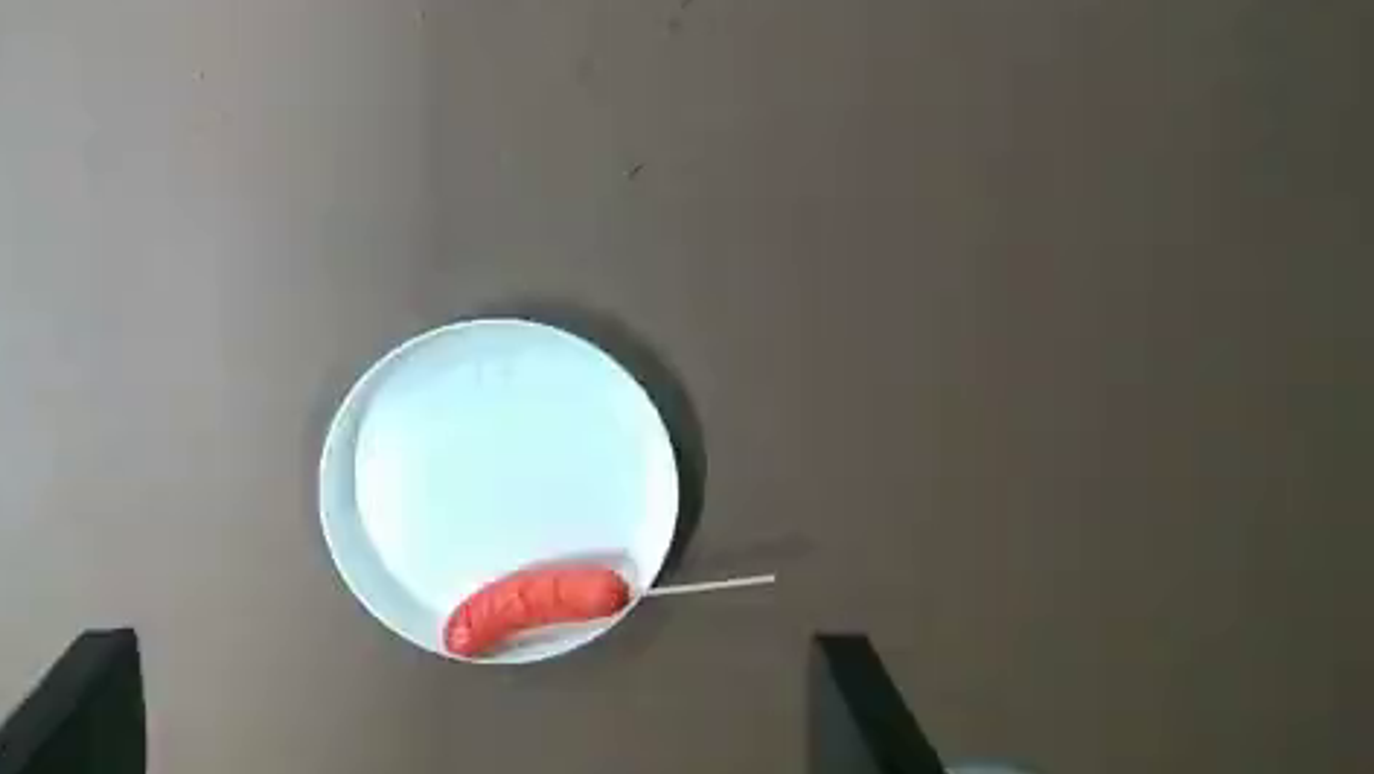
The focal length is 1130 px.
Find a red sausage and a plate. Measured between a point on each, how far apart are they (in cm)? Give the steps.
Red sausage: at (551, 595), depth ≈ 57.1 cm
Plate: at (493, 449), depth ≈ 58.6 cm
Difference in the image plane ≈ 7.8 cm
Depth difference = 58.6 - 57.1 = 1.5 cm
Straight-line distance = √(difference in the image plane² + depth difference²) = √(7.8² + 1.5²) = 7.9 cm
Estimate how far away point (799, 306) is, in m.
0.580
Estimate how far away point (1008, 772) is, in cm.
60.9
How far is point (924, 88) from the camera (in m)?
0.566
